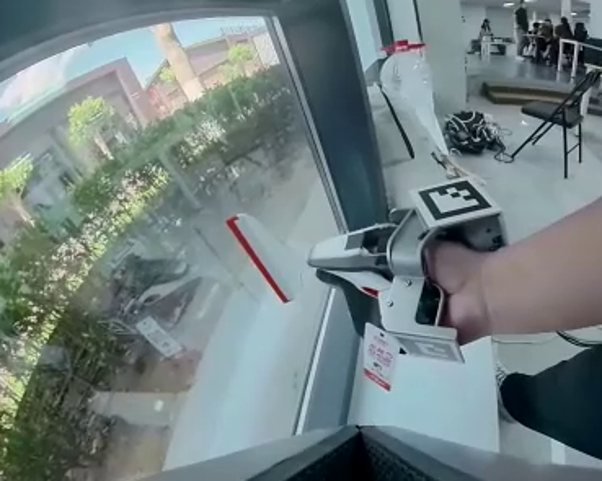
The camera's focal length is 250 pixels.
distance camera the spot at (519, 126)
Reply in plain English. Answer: About 196.5 centimeters.
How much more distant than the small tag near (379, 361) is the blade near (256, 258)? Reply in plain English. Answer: It's 8.1 centimeters farther away.
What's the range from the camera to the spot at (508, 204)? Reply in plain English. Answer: Around 120.4 centimeters.
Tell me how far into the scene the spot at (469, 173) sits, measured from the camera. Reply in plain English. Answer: It's about 85.1 centimeters away.
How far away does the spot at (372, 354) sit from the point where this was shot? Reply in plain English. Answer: Around 22.7 centimeters.
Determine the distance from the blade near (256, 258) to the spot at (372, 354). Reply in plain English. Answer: Approximately 17.6 centimeters.
